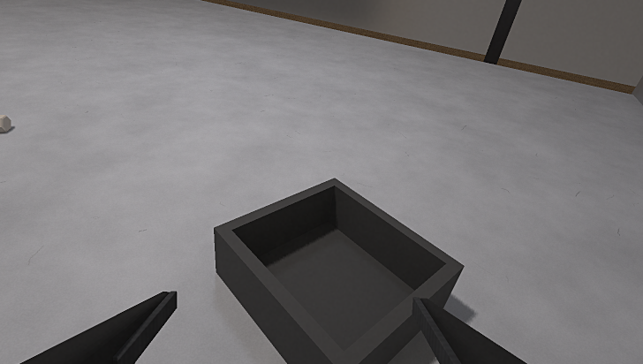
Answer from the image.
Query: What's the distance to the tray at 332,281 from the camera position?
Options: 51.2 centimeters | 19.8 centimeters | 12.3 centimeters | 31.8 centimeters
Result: 19.8 centimeters
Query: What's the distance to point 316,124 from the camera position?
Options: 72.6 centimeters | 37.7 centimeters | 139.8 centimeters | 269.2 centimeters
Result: 37.7 centimeters
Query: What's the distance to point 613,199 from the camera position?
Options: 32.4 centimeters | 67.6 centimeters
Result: 32.4 centimeters
